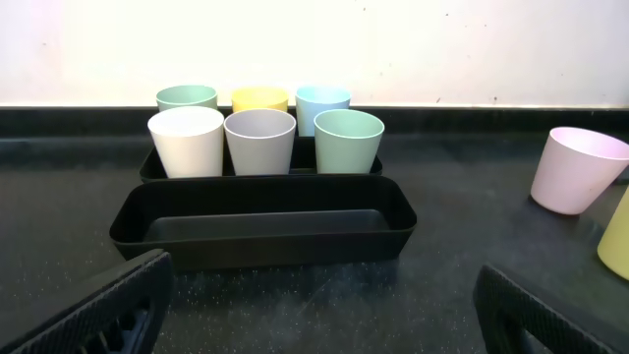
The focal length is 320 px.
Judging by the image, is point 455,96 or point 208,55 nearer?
point 208,55

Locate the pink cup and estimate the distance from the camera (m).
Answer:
[577,169], 0.334 m

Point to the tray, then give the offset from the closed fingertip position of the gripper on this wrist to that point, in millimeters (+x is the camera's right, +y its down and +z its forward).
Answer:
(261, 245), offset (-37, 19, 163)

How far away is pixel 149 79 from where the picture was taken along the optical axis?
1.449 feet

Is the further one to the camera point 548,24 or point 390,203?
point 548,24

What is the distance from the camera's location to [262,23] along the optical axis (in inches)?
16.60

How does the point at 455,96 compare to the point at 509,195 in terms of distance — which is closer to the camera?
the point at 509,195

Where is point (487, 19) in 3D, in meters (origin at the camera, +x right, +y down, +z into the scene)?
(0.261, -0.229, 0.457)

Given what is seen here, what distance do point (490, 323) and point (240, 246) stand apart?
0.670ft

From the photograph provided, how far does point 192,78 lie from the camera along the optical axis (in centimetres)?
44.8

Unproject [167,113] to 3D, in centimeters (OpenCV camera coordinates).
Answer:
(-15.2, -7.0, 34.5)

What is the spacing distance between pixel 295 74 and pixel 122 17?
232mm

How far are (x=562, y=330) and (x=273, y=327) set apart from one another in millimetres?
207

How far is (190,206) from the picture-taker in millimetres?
324

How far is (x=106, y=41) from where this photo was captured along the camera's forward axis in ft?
1.350

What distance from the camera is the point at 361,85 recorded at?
0.483 meters

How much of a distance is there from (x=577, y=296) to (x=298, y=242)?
0.244m

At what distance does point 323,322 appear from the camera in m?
0.240

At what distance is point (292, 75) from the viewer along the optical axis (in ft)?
1.517
